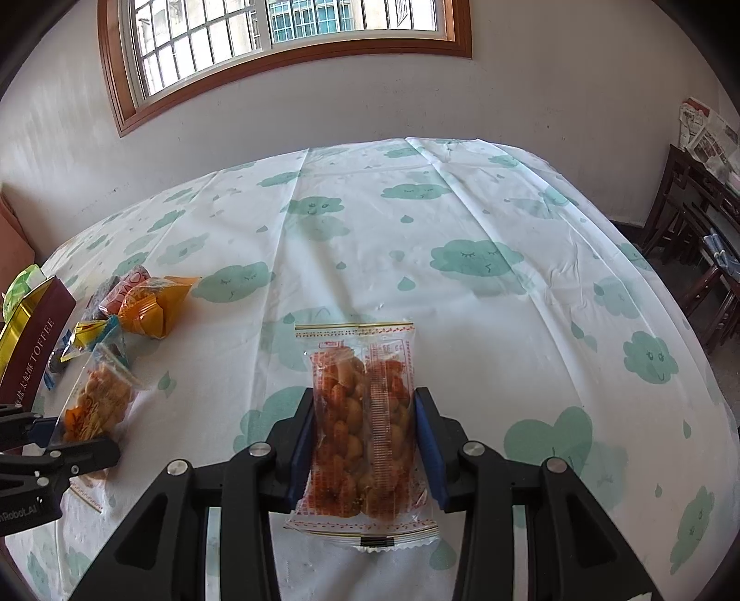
range point (509, 279) to point (392, 406) (cm)	12.9
spatial distance point (306, 150) to point (426, 412) (cm)	47.8
point (427, 386) rearward offset from point (392, 406) (cm)	2.7
viewer distance to point (426, 412) (cm)	9.7
point (509, 279) camera distance (cm)	17.6
distance point (596, 236) to point (427, 386) (cm)	24.8
point (306, 150) distance to camera (cm)	42.4
far object point (357, 354) vs point (596, 236)	point (596, 236)
